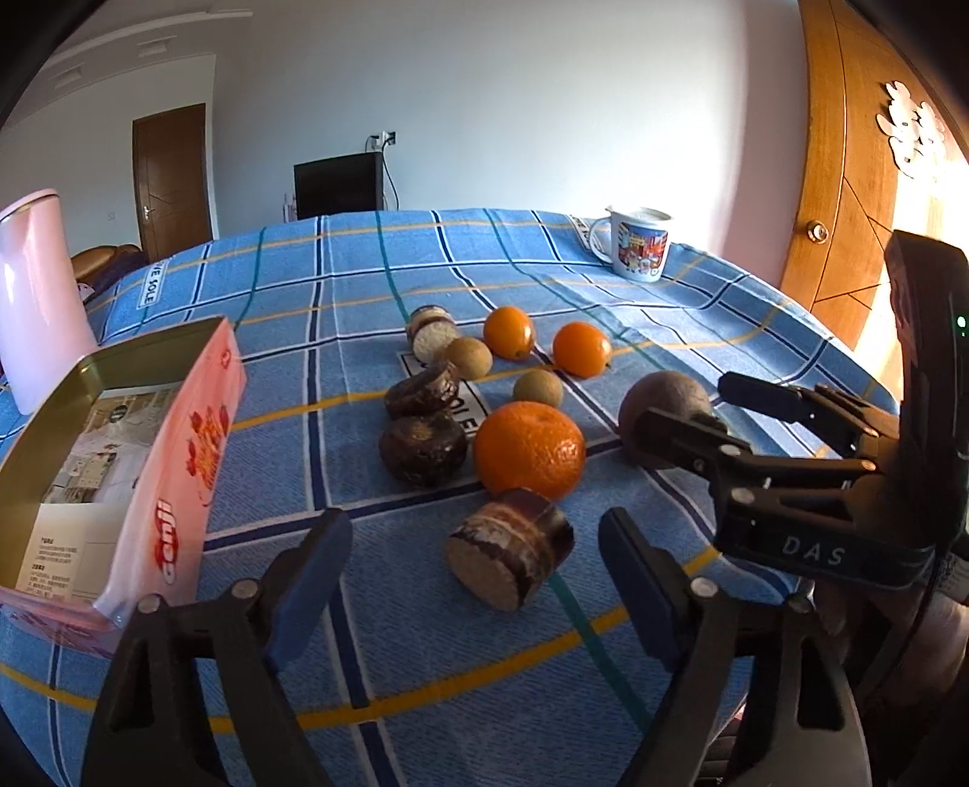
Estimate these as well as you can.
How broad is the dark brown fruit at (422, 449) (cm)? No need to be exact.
About 4 cm across.
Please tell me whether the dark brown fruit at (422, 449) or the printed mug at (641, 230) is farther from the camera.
It's the printed mug.
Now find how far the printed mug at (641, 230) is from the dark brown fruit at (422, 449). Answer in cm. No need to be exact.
roughly 43 cm
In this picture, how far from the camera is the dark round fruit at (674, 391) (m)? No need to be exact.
The dark round fruit at (674, 391) sits about 0.15 m away.
